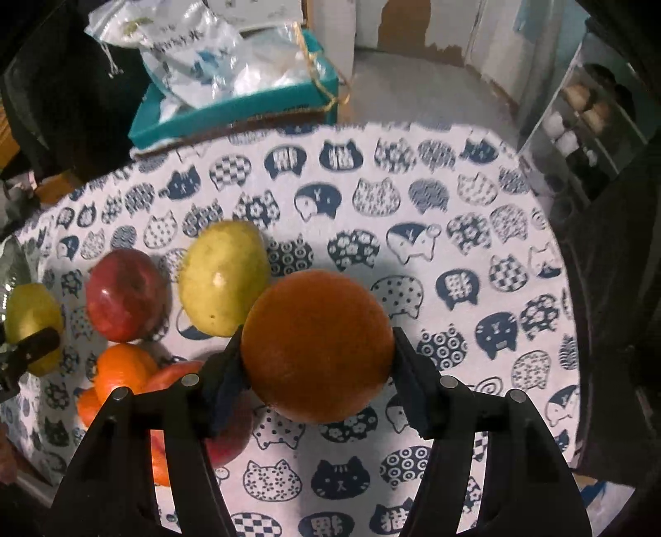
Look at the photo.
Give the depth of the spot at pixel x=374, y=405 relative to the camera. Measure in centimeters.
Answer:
roughly 15.9 cm
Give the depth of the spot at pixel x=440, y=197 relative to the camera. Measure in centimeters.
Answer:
roughly 20.9 cm
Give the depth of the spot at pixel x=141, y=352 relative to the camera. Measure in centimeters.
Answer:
roughly 14.6 cm
